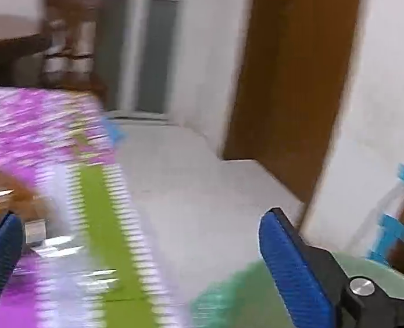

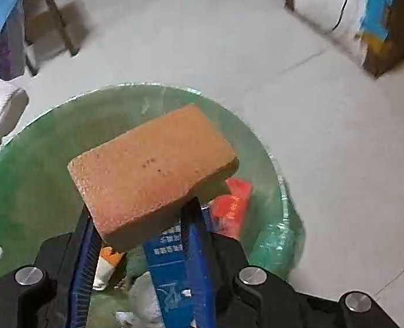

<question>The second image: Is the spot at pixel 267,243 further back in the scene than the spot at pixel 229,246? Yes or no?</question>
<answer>Yes.</answer>
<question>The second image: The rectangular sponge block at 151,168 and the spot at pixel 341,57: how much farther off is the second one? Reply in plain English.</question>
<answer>I'd say 3.9 ft.</answer>
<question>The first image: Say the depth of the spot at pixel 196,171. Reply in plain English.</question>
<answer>Maybe 7.1 ft.</answer>
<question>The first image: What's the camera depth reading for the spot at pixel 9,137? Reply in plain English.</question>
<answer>The camera is 1.5 ft from the spot at pixel 9,137.</answer>
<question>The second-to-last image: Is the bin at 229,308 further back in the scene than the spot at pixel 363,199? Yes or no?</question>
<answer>No.</answer>
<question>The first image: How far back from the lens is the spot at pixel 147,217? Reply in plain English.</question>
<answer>I'd say 5.4 ft.</answer>
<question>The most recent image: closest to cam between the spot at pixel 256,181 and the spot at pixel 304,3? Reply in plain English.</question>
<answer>Should be the spot at pixel 256,181.</answer>
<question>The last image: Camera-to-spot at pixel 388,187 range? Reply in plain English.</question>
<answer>The camera is 3.2 ft from the spot at pixel 388,187.</answer>
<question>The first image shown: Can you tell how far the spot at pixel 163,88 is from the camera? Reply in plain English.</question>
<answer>8.9 ft.</answer>
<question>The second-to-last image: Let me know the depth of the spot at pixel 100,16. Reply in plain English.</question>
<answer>Estimated at 7.4 ft.</answer>
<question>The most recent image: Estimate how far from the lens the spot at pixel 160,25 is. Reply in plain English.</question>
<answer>The camera is 5.0 ft from the spot at pixel 160,25.</answer>
